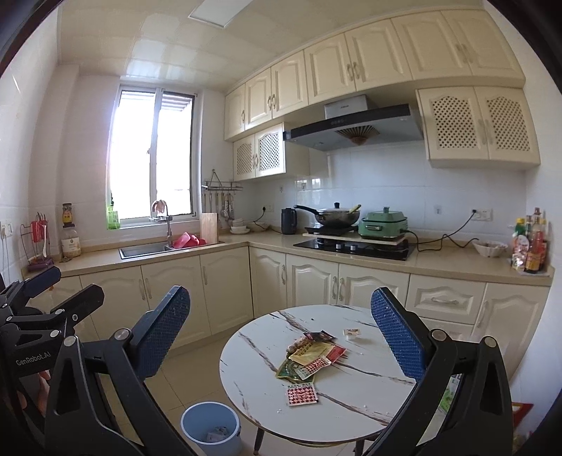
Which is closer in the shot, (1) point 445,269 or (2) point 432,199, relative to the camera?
(1) point 445,269

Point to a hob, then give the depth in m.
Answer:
(355,247), 1.255 m

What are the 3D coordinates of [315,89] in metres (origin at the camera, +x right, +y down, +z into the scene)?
(0.268, -0.977, 1.309)

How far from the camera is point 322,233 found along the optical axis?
1.41 metres

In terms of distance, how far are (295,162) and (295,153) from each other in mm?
91

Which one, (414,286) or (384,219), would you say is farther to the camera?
(384,219)

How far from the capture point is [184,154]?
6.775ft

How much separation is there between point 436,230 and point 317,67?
146.1 centimetres

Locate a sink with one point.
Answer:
(148, 249)

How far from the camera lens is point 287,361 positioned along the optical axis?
484 mm

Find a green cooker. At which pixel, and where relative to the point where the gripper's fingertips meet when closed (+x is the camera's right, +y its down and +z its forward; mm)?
[384, 218], offset (588, -84, 978)

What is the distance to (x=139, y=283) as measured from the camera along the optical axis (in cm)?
115.9

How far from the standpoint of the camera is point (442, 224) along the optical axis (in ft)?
3.95

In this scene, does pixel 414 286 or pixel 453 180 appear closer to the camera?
pixel 414 286

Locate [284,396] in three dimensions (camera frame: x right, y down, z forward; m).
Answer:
(0.014, 0.372, 0.367)

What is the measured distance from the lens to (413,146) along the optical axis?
50.78 inches

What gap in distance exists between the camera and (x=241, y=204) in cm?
242.6

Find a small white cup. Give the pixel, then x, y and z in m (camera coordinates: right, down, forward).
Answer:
(352, 333), at (0.220, 0.319, 0.561)

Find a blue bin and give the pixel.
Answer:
[211, 428]

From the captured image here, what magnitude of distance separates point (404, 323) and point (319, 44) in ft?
6.09

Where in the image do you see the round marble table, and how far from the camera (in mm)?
(351, 393), 353 mm

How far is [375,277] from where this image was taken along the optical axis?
1047 mm

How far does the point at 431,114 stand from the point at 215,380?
2160 millimetres
